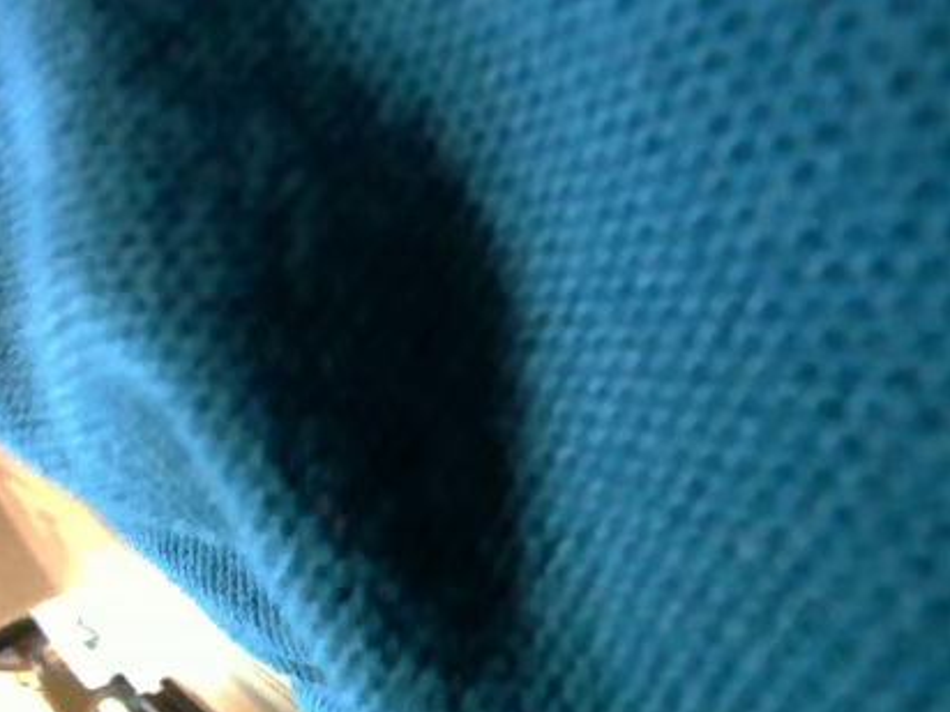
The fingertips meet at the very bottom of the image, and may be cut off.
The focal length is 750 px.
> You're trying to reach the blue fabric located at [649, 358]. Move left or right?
Right
